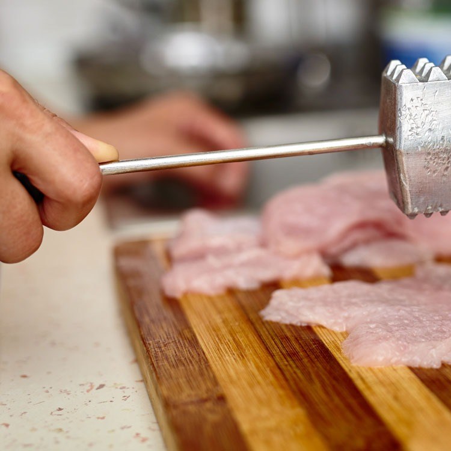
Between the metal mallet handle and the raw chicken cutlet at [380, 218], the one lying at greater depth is the raw chicken cutlet.
